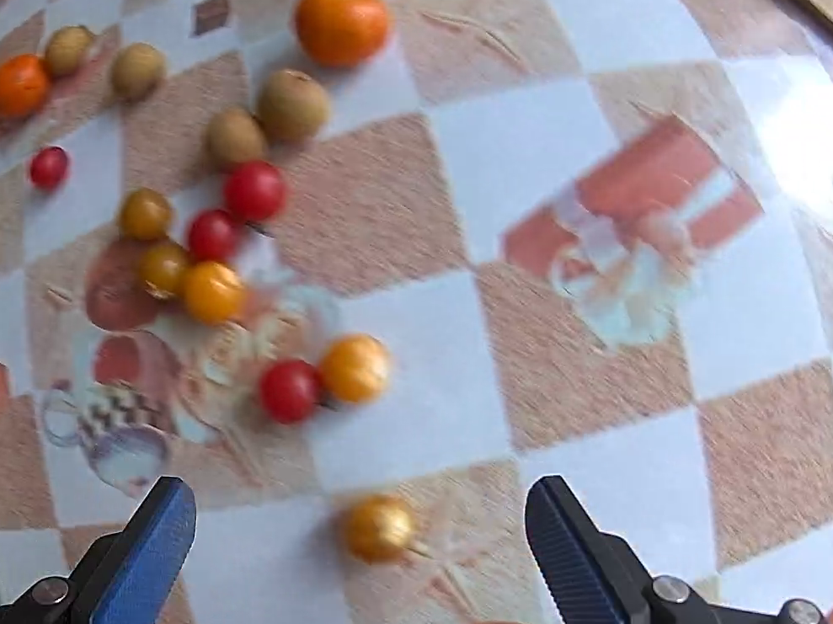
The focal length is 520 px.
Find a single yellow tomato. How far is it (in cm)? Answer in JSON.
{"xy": [378, 526], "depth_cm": 15.0}
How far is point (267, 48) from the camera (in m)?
0.194
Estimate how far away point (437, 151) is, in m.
0.174
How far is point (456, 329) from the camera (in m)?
0.167
